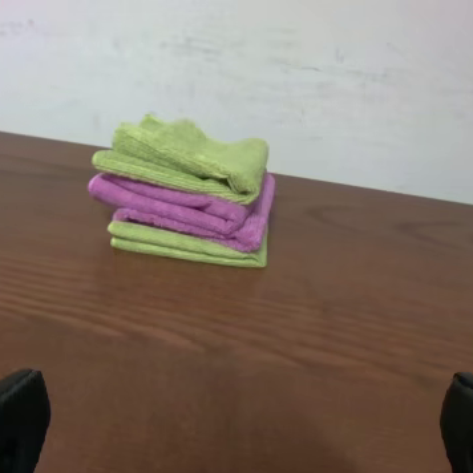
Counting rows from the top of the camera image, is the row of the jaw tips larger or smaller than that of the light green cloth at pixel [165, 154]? Larger
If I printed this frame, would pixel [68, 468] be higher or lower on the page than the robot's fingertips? Lower
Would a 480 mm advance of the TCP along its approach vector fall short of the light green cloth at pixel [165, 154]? No
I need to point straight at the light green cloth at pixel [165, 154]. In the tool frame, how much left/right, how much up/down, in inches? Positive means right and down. [-2.7, 1.2]
